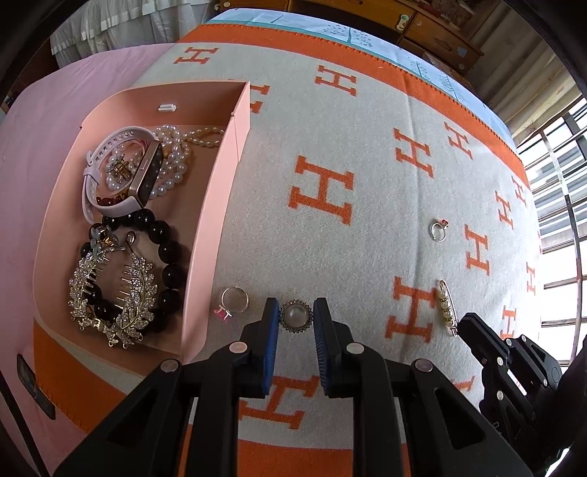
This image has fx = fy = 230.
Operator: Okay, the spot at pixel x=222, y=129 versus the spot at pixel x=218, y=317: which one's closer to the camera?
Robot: the spot at pixel x=218, y=317
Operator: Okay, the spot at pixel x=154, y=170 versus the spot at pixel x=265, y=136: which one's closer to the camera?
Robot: the spot at pixel x=154, y=170
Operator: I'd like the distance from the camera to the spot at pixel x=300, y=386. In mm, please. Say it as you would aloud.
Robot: one hundred twenty-seven millimetres
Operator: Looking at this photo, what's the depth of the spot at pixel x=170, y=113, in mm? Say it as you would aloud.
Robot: one hundred thirty-four millimetres
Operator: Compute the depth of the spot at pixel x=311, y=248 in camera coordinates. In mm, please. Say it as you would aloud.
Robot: one hundred forty-seven millimetres
